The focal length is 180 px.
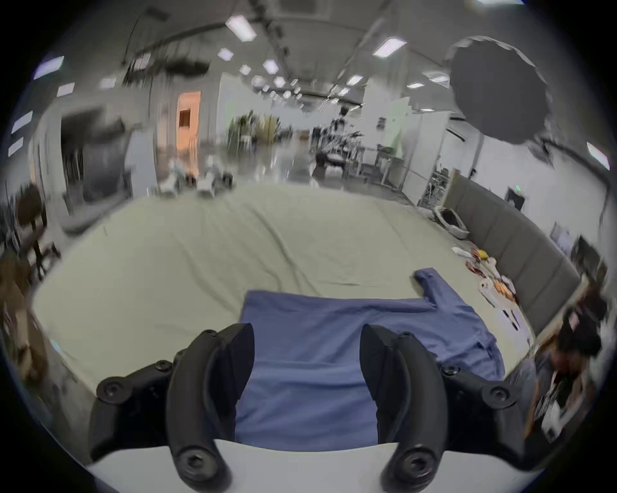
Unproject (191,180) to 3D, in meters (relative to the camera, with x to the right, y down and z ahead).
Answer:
(-0.529, -0.303, 0.683)

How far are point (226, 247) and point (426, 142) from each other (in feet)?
11.498

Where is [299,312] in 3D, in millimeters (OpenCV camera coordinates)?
(-17, 119, 318)

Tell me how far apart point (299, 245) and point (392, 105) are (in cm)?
495.0

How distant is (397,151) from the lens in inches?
126.36

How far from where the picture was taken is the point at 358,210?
2.558 ft

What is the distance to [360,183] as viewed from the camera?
10.605 ft

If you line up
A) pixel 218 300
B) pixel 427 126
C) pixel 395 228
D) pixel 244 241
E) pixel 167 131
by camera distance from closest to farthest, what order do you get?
pixel 218 300
pixel 244 241
pixel 395 228
pixel 427 126
pixel 167 131

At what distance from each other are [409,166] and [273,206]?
3482 mm

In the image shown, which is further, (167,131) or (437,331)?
(167,131)

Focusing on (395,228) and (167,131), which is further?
(167,131)

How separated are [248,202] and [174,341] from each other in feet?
1.707

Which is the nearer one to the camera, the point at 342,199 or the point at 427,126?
the point at 342,199

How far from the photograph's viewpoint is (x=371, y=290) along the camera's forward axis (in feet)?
1.325

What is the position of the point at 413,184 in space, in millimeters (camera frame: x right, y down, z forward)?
(1902, -1138, 2819)

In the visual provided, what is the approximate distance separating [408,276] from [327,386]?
0.390 m

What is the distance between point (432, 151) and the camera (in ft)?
7.343

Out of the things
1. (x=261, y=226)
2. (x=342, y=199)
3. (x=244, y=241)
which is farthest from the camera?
(x=342, y=199)

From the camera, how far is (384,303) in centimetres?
37.5

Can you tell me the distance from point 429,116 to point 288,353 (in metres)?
3.880

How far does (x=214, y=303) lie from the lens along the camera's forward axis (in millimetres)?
291

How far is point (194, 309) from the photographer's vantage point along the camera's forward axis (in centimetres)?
26.9

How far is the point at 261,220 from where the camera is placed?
0.543 m
